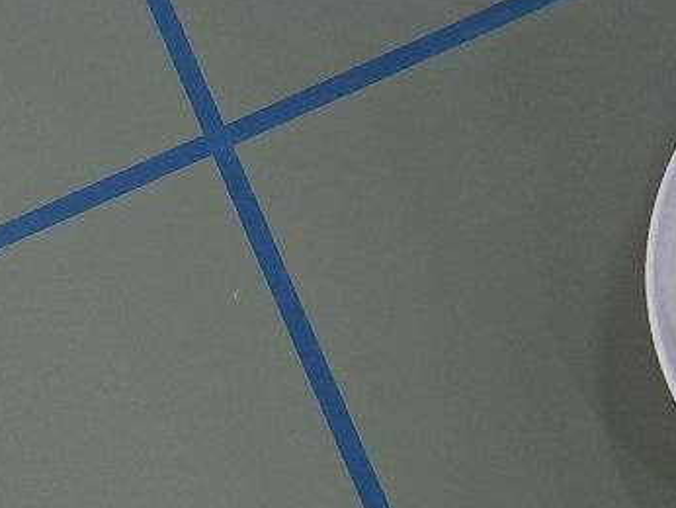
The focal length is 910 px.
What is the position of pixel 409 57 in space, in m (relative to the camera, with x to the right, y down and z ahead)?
(0.031, -0.087, 0.407)

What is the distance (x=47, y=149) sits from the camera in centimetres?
40.3

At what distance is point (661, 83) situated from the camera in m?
0.407

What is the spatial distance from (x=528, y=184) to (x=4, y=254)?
0.233 metres

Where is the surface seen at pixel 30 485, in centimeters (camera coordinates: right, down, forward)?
(-13.4, 10.1, 38.6)

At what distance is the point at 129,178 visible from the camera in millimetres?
401

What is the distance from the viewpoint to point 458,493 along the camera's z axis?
38.6 centimetres

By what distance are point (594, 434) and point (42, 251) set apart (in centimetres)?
25.2

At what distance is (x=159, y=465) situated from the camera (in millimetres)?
387

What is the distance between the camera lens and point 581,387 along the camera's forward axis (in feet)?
1.285

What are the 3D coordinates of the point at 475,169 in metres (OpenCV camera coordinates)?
(0.059, -0.037, 0.402)

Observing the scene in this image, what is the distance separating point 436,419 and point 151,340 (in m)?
0.128

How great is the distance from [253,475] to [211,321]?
2.71 inches

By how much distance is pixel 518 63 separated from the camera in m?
0.407

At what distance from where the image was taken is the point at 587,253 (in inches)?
15.70

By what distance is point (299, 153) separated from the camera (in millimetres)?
402

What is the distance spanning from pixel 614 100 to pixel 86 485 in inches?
11.17

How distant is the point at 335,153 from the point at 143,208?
0.088 meters
